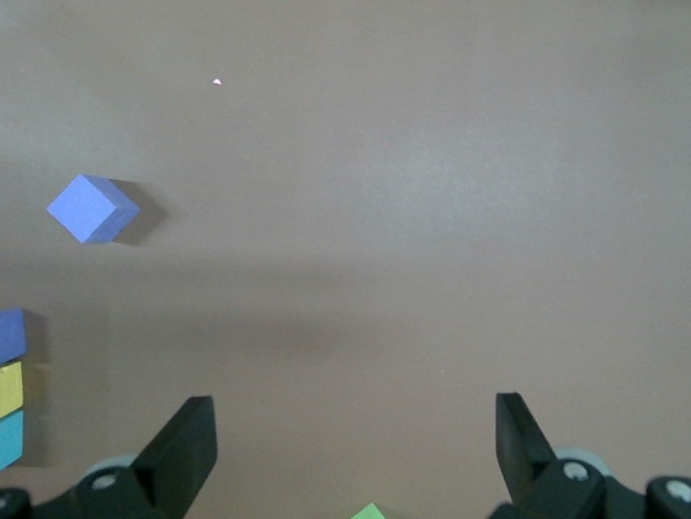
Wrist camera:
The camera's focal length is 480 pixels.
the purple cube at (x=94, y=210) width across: 3.2 inches
